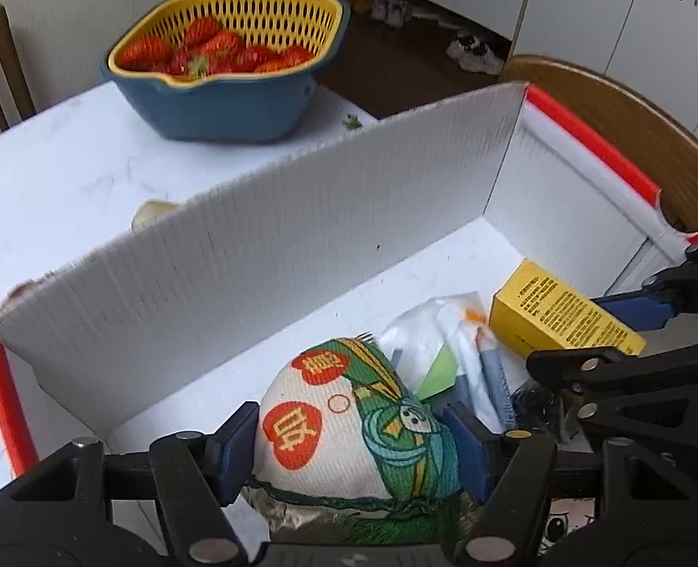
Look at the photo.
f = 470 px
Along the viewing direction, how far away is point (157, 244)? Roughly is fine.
16 centimeters
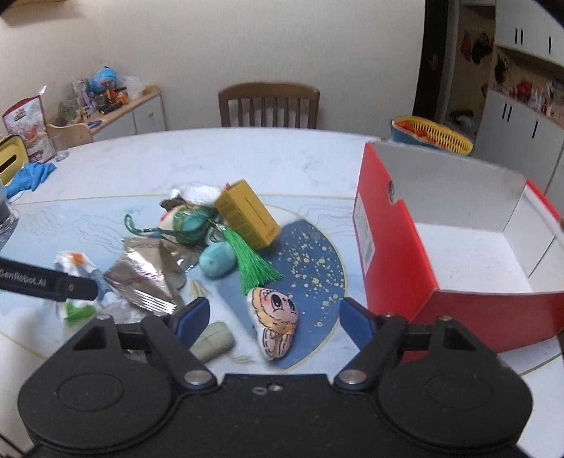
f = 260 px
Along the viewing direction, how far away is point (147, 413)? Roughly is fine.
4 centimeters
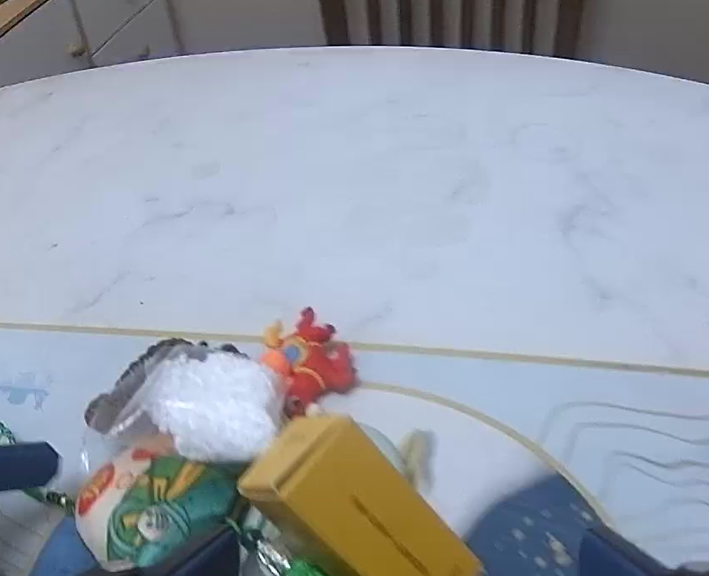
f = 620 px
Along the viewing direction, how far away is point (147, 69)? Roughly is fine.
53 centimeters
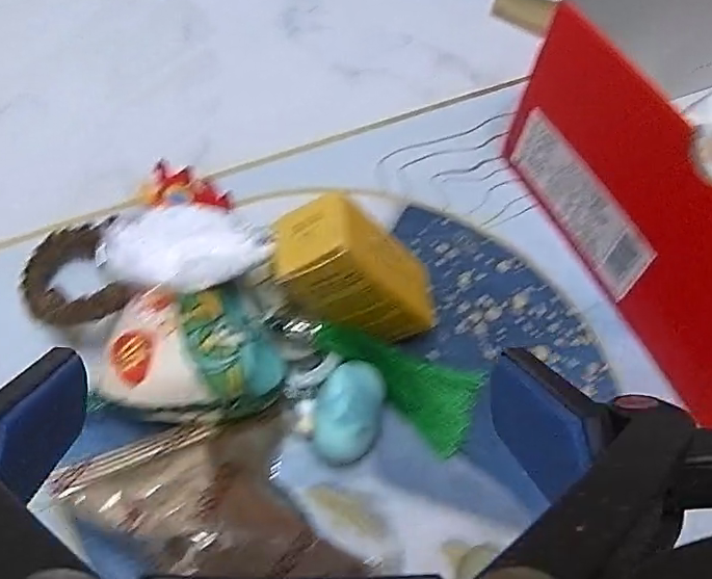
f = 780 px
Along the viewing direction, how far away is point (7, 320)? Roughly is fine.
32 centimeters
